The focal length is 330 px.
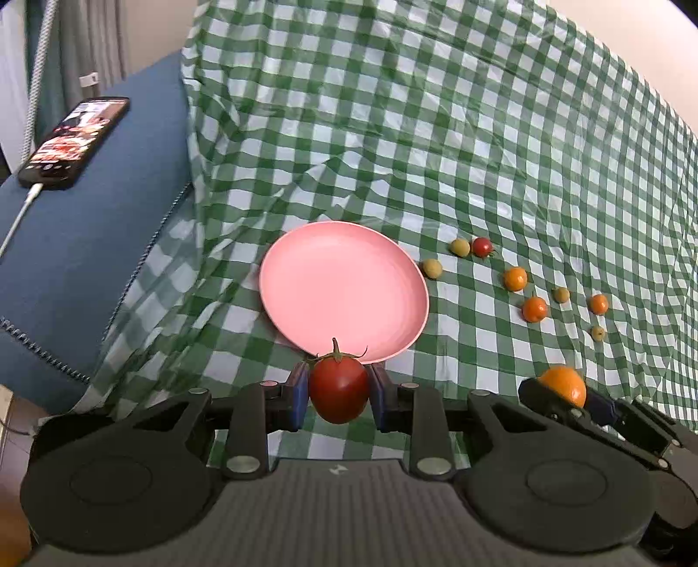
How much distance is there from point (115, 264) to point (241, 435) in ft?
0.92

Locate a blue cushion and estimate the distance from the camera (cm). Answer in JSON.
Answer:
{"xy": [87, 262], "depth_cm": 21.7}

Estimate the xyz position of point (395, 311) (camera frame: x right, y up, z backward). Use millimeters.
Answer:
(66, -24, -381)

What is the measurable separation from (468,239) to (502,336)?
0.17 m

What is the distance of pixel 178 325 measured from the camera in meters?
0.30

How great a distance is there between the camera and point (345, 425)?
299 mm

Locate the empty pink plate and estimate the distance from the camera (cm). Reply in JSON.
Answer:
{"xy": [345, 297], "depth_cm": 38.2}

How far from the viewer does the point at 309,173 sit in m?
0.48

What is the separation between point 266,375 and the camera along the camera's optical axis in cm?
31.1

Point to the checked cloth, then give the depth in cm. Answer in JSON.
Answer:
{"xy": [436, 131], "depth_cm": 54.1}

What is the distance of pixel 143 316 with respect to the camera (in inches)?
11.07

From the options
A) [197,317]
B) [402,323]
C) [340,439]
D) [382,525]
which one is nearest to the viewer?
[382,525]

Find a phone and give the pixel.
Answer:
(74, 142)

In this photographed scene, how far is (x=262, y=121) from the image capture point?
1.618 ft

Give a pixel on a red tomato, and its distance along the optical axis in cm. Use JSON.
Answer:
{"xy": [339, 389], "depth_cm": 12.5}

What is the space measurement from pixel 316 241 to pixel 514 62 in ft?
1.83

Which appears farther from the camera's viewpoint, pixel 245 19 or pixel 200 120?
pixel 245 19

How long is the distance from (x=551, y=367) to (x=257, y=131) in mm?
583

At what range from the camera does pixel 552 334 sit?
0.41 m

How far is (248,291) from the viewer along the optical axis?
1.180 feet

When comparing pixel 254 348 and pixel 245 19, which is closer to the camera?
pixel 254 348

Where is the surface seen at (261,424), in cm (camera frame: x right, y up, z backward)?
(-2.0, -3.4, -7.6)
